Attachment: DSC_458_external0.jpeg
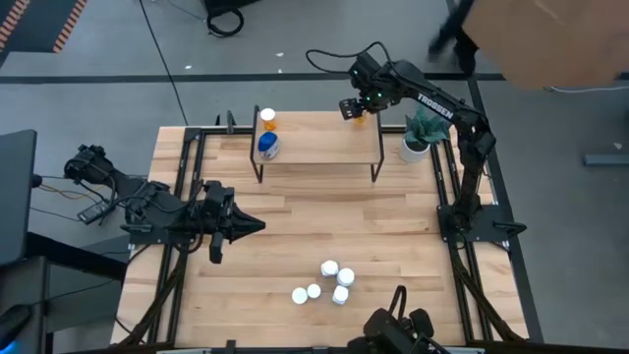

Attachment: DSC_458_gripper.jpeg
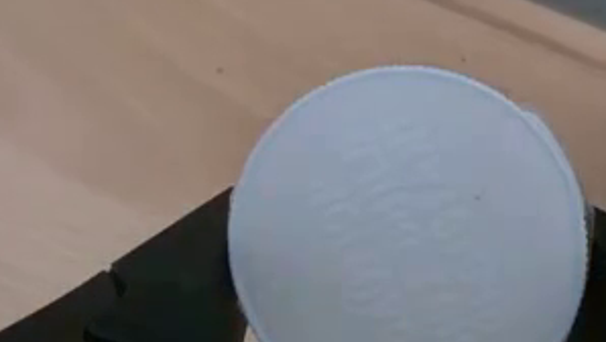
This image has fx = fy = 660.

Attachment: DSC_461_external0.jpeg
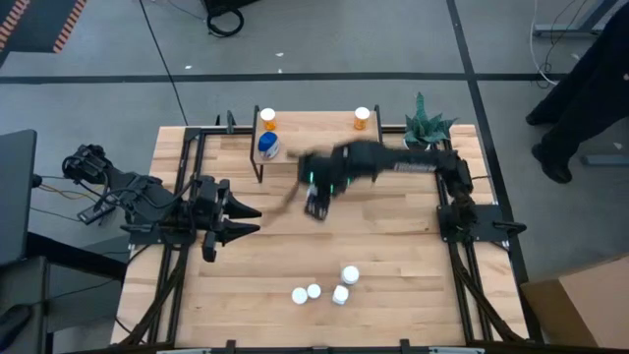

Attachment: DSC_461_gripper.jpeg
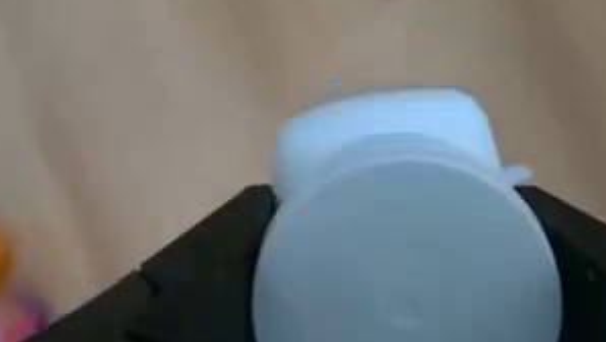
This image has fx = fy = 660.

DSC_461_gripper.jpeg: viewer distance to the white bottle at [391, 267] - 3 inches
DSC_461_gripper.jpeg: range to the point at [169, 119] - 14 inches
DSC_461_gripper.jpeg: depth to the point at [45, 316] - 15 inches
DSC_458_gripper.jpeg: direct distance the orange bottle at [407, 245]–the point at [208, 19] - 5 inches
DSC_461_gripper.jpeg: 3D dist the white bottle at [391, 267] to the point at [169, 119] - 11 inches
